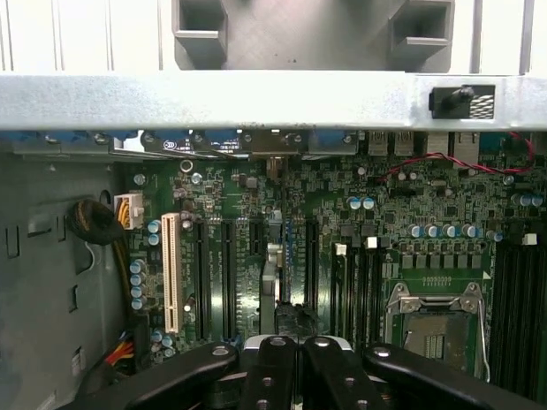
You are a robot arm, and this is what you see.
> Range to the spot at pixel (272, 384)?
about 8.1 centimeters
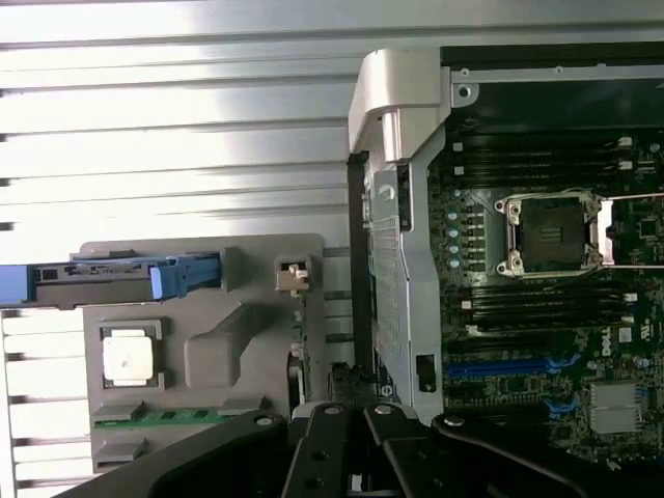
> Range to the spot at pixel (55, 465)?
about 37.5 centimeters
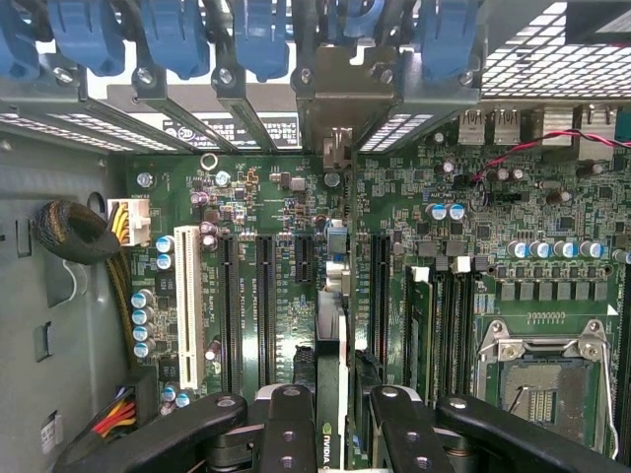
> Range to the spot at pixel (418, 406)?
about 10.1 centimeters
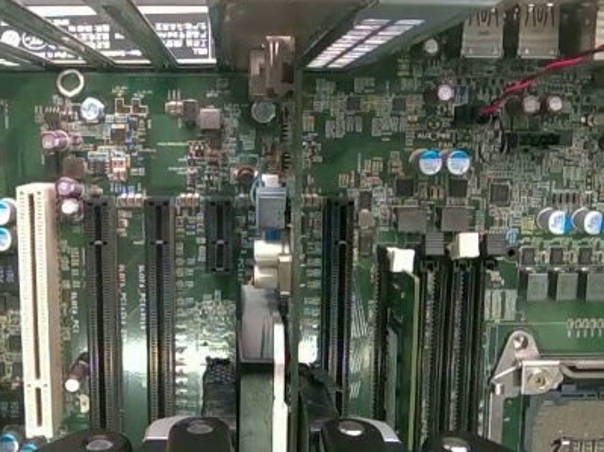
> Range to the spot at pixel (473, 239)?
about 19.9 centimeters
